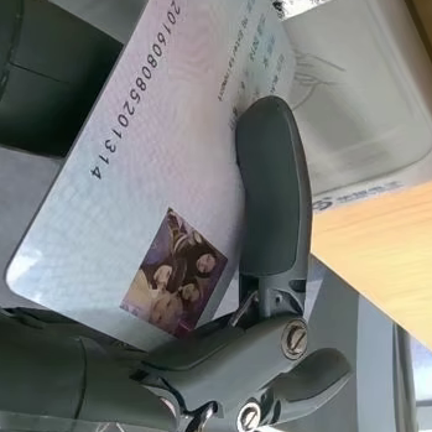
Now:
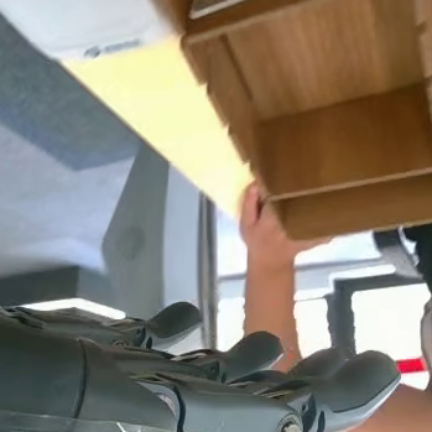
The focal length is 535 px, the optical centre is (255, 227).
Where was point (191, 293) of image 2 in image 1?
out of view
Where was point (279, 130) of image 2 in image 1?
out of view
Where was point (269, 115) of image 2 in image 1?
out of view
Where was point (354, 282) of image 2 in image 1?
out of view
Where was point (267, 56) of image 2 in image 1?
out of view
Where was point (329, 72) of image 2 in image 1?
out of view
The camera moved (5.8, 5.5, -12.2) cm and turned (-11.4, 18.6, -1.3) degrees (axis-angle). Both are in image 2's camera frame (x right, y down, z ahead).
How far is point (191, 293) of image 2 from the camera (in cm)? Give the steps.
Same point in image 1: out of view, so can't triangulate
Depth ≈ 155.2 cm
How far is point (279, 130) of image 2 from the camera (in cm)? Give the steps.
Same point in image 1: out of view, so can't triangulate
Depth ≈ 31.7 cm
